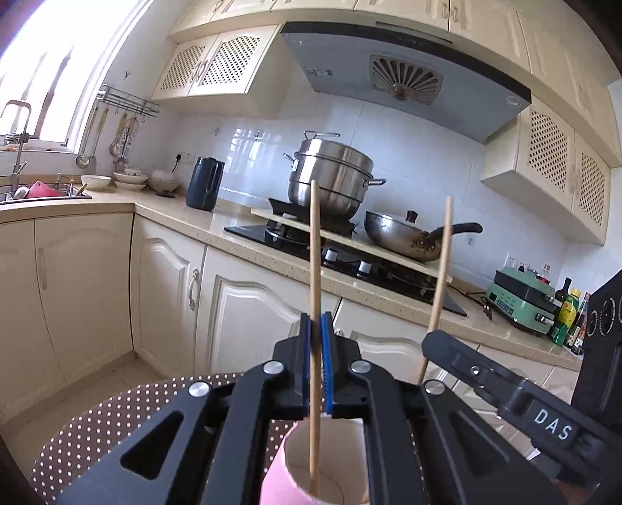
Note to self: check how much farther the spot at 169,118 is from the camera than the spot at 494,127.
Answer: Along the optical axis, the spot at 169,118 is offset behind the spot at 494,127 by 0.48m.
How far into the scene is the spot at 396,369, counting from the camera?
Answer: In this image, the depth of the spot at 396,369 is roughly 0.56m.
Length of the straight line joining the spot at 169,118 and the spot at 396,369?
Answer: The distance from the spot at 169,118 to the spot at 396,369 is 1.76m.
how far away is the spot at 367,404 from the camera in this shot
Answer: The camera sees the spot at 367,404 at a depth of 0.06m.
Estimate the camera's range to the spot at 184,370.
Answer: The depth of the spot at 184,370 is 0.78m.
Find the depth of the spot at 400,322.
Answer: By my estimate, the spot at 400,322 is 0.54m from the camera.
Give the depth of the spot at 245,146 relative to the camera.
Answer: The estimated depth of the spot at 245,146 from the camera is 1.18m.
